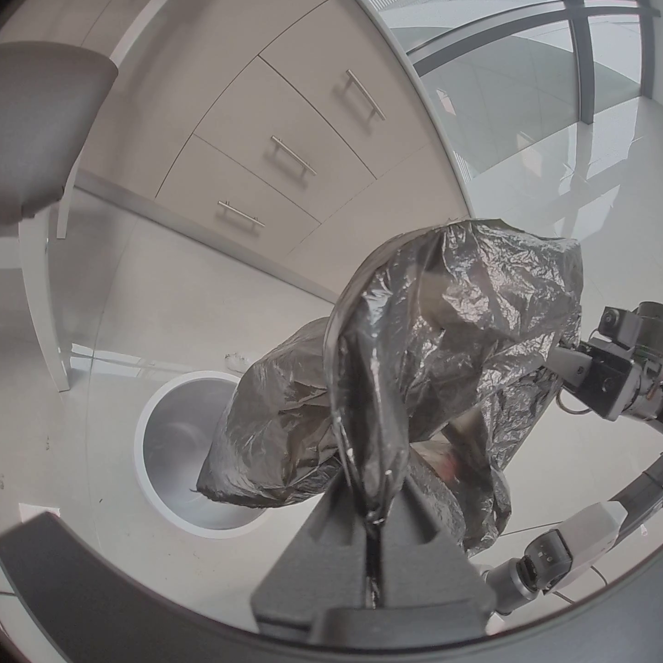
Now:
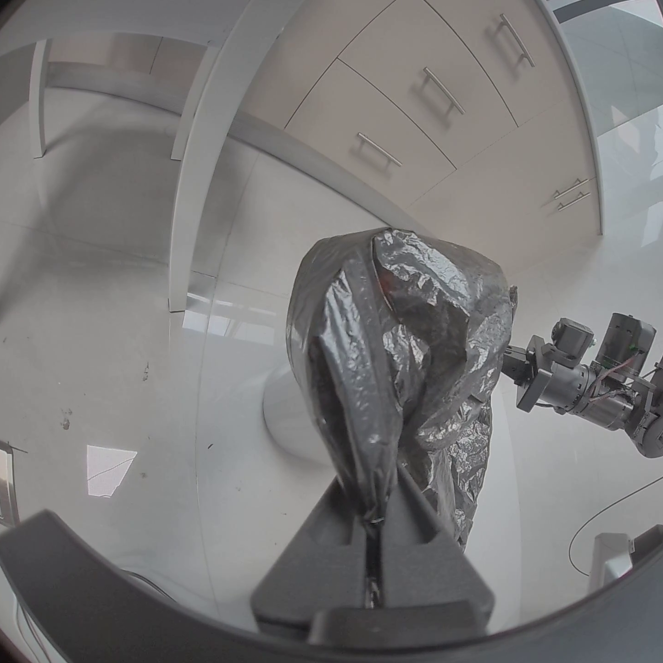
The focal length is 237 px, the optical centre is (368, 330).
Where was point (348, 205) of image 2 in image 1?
[226, 261]
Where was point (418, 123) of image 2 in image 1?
[275, 186]
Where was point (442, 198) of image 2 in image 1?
[313, 250]
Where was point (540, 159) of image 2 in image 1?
[405, 205]
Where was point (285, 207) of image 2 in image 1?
[157, 275]
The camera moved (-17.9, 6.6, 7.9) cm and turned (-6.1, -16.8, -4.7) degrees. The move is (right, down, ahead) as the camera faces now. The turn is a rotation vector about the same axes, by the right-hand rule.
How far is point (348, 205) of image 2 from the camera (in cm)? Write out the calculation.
Same point in image 1: (226, 261)
Lens distortion: too large to triangulate
Depth ≈ 74.7 cm
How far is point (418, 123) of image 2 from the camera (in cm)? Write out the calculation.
Same point in image 1: (275, 186)
Lens distortion: too large to triangulate
Depth ≈ 48.1 cm
